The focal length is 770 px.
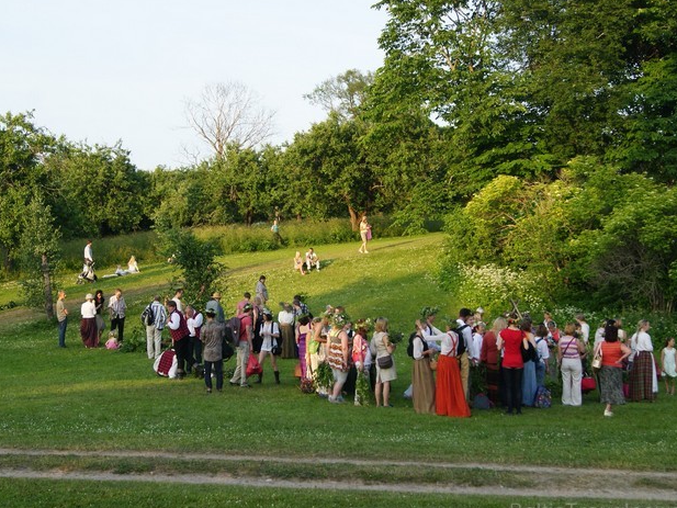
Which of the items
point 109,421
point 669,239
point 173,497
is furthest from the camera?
point 669,239

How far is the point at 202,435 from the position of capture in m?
12.6

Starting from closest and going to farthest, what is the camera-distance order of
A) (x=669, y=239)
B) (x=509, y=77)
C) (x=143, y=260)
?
(x=669, y=239) → (x=509, y=77) → (x=143, y=260)

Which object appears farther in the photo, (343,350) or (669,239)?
(669,239)

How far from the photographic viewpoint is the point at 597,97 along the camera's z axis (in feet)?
111

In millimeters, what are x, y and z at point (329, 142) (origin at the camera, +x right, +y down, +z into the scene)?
(-644, -8244, 56727)

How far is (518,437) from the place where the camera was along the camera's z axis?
41.5ft

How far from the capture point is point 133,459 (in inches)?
436

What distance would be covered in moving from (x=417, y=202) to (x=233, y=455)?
2803 cm

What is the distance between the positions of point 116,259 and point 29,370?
28.5m

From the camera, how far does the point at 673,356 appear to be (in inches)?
669

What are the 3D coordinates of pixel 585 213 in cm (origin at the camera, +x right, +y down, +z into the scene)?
(888, -146, 2756)

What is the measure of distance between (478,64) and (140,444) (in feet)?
95.8

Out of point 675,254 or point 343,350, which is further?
point 675,254

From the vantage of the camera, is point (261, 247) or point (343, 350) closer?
point (343, 350)

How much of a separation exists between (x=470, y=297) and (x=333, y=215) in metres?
31.7

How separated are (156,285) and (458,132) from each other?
1592 cm

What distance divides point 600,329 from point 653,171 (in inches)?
744

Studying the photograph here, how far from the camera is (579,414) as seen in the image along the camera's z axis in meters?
14.9

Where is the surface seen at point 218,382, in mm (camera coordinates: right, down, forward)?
(-2668, 2865, 17206)

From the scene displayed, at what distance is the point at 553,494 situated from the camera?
9.55 m

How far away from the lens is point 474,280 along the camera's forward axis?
94.8 ft

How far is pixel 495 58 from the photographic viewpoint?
35.5m
